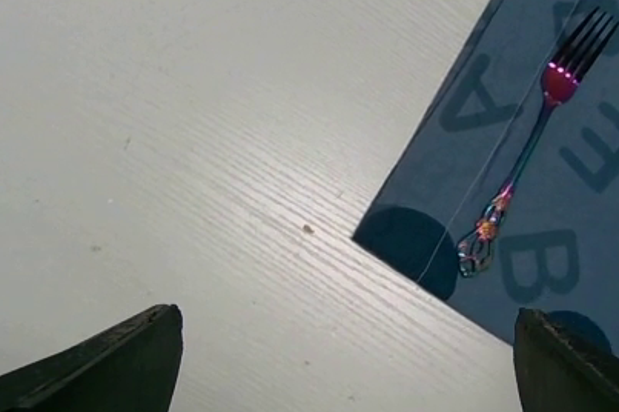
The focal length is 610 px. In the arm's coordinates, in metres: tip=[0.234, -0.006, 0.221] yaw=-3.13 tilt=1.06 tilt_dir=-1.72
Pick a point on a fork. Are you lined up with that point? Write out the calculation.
Fork: at (578, 54)
Spot straight below the gripper: (257, 336)
Offset right in the image ≈ 0.214 m
Offset up in the image ≈ 0.197 m
Image right, in the arm's axes = (cos(yaw), sin(yaw)) = (cos(-3.13), sin(-3.13)) = (-1.000, -0.012)
Image up, in the arm's axes = (-sin(yaw), cos(yaw)) = (0.012, -1.000)
Move = offset right × image right + offset up × image up = 0.214 × (-1.000, -0.012) + 0.197 × (0.012, -1.000) = (-0.212, -0.200) m
Target = tip + move = (0.234, -0.006) + (-0.212, -0.200) = (0.022, -0.206) m
Distance to move = √((-0.212)² + (-0.200)²) = 0.291 m
Lined up (within 0.02 m)? 0.291 ≥ 0.02, so no
